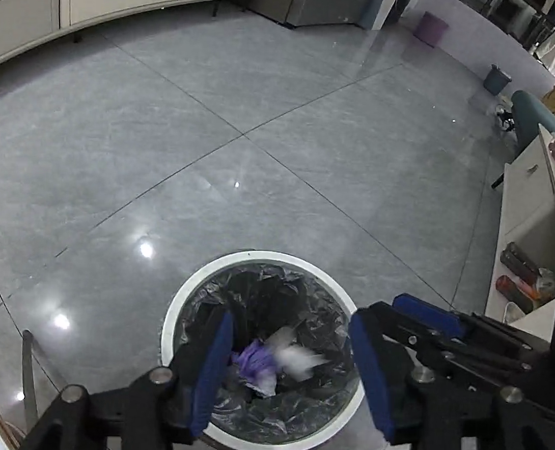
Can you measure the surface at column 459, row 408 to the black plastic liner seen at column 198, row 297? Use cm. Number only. 31.8
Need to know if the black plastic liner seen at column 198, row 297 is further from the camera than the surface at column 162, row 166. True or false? false
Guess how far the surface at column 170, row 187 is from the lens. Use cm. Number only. 73.3
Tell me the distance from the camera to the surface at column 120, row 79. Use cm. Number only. 93.1
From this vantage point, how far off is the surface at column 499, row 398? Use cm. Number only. 5.6
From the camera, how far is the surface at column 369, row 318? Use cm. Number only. 10.5
